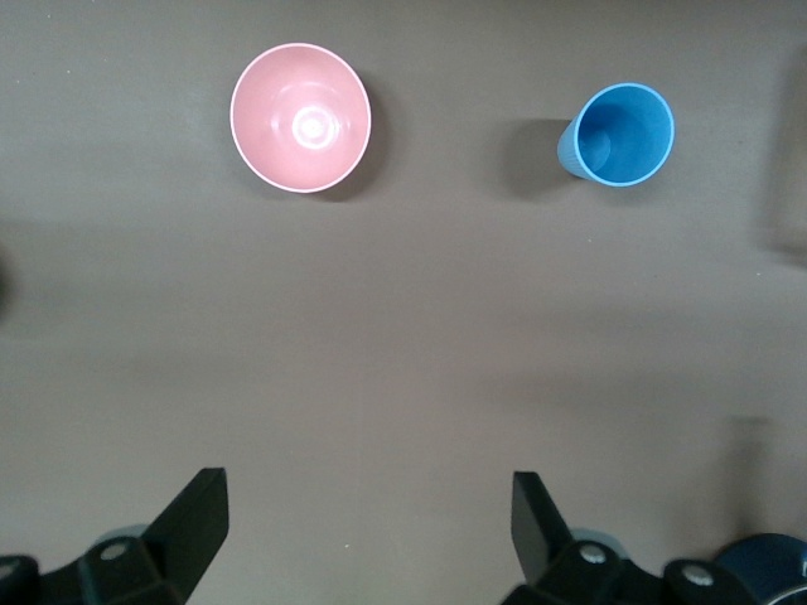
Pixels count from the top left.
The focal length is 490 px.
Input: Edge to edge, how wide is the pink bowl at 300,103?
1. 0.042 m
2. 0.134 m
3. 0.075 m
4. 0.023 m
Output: 2.
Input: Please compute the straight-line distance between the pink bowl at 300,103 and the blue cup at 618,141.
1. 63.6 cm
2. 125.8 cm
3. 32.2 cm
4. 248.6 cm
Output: 3.
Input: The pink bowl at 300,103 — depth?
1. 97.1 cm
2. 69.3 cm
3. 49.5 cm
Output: 3.
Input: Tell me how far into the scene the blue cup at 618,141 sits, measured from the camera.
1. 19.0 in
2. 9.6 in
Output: 1.
